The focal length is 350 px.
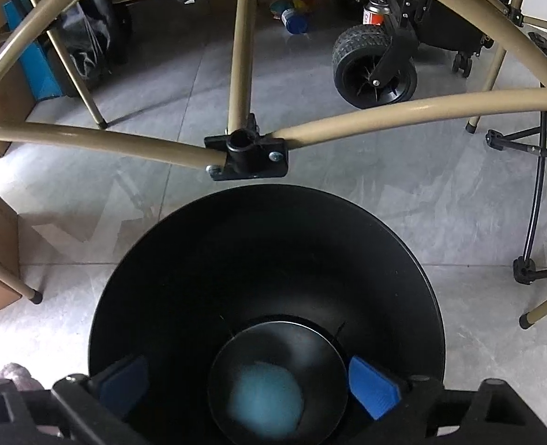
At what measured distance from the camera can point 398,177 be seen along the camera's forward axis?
59.1 centimetres

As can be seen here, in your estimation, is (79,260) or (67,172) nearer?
(79,260)

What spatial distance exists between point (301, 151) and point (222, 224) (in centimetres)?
40.3

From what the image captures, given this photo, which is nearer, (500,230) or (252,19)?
(252,19)

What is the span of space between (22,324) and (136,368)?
0.55m

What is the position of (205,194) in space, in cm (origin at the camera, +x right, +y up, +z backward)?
(-11.6, 5.0, -59.1)

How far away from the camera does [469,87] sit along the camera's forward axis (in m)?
0.75

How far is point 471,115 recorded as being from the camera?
0.550 ft

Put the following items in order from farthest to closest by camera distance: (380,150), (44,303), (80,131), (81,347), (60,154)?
(60,154) → (380,150) → (44,303) → (81,347) → (80,131)

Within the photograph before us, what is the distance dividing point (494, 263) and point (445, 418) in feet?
1.75

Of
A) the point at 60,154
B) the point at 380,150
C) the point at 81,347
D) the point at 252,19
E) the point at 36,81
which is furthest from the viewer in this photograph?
the point at 36,81

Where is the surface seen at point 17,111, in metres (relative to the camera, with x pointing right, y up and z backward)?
(-0.714, 0.352, -0.761)

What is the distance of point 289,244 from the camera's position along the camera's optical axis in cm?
29.0

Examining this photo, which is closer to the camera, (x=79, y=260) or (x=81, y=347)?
(x=81, y=347)

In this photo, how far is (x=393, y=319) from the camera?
0.25m

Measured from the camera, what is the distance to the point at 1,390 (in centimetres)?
6.0

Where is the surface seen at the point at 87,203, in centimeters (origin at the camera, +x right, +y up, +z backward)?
(-35.6, 4.7, -60.2)

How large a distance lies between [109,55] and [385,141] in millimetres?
591

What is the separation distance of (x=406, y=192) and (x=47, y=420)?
594 mm

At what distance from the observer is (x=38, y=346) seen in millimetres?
451

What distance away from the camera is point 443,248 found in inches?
20.20

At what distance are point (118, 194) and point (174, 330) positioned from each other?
0.41 metres

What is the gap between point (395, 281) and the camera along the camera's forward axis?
232mm
